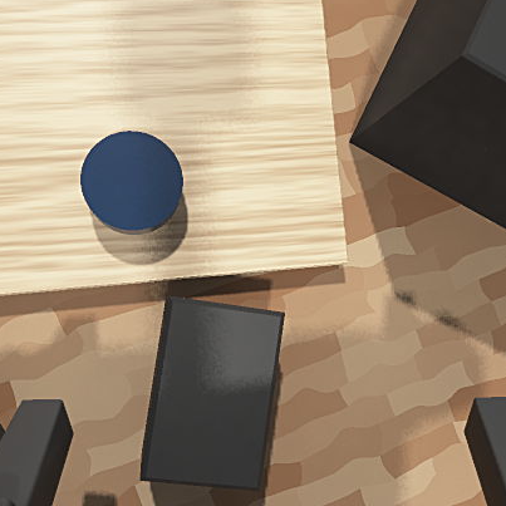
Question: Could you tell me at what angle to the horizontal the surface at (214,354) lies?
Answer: 0°

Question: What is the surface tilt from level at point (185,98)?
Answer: 0°

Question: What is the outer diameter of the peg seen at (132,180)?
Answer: 2.7 cm

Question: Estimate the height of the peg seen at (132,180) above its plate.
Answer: 1.3 cm

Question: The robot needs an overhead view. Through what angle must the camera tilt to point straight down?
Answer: 10°

